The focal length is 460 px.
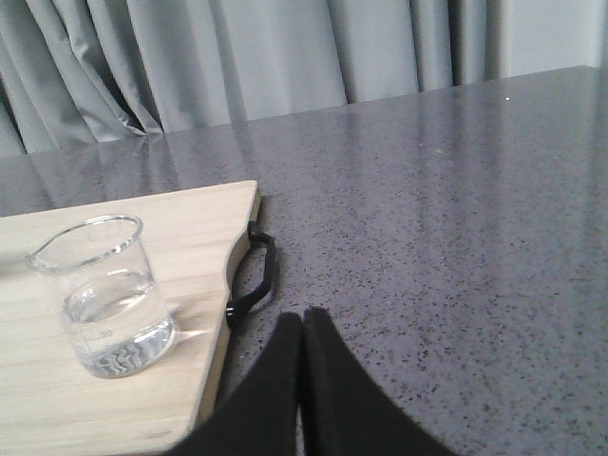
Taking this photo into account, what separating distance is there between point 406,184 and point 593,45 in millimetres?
482

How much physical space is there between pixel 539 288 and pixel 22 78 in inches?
29.61

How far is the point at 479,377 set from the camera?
20.5 centimetres

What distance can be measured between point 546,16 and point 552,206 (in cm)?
47.7

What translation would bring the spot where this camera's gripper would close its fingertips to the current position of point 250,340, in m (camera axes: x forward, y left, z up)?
(0.134, 0.031, -0.034)

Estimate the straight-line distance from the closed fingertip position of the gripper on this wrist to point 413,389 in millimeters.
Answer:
108

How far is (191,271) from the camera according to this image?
292mm

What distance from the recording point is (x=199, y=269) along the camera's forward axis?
29.1 centimetres

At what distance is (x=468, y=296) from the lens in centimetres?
25.6

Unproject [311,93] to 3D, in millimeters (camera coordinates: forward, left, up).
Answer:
(724, -6, 193)

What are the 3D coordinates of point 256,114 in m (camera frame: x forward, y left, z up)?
(0.762, 0.084, 0.169)

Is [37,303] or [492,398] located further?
[37,303]

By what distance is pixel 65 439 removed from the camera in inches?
7.29

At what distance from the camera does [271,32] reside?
68.6cm

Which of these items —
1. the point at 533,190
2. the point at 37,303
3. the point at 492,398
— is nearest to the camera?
the point at 492,398

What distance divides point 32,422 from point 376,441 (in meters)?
0.189

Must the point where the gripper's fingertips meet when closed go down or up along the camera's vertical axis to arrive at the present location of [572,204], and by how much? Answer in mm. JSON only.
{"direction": "up", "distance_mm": 41}

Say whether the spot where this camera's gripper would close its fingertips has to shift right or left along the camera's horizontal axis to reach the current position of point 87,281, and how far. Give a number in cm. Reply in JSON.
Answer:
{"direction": "left", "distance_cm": 9.0}

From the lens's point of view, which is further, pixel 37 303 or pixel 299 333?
pixel 37 303

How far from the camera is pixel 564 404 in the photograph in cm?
18.7

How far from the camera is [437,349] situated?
225mm

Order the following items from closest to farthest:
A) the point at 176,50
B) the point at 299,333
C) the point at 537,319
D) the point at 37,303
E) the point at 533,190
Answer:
1. the point at 299,333
2. the point at 537,319
3. the point at 37,303
4. the point at 533,190
5. the point at 176,50

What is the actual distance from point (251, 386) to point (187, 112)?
2.346 feet

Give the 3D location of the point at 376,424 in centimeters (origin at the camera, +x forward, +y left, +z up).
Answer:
(6.9, -1.0, -3.0)

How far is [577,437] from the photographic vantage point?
17.3cm

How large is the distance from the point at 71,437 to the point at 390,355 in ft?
0.461

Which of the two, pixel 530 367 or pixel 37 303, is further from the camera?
pixel 37 303
